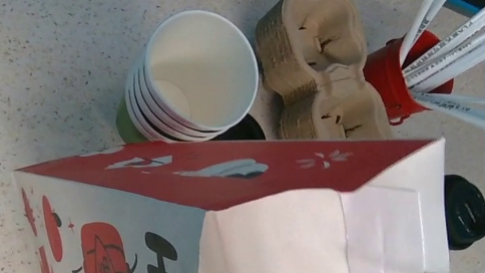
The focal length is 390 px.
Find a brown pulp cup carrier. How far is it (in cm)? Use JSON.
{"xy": [311, 38], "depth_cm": 46.3}
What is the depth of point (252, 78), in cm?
29.1
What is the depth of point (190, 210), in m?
0.104
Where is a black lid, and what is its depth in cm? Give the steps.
Position in the image: (466, 209)
Endpoints: (462, 177), (470, 245)
Size in pixels = sqrt((470 - 462)**2 + (245 - 177)**2) = 68 px
Physical size ~ 7.9 cm
Depth = focal length * physical size / size in pixels = 390 * 7.9 / 68 = 45.3 cm
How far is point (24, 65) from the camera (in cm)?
39.7
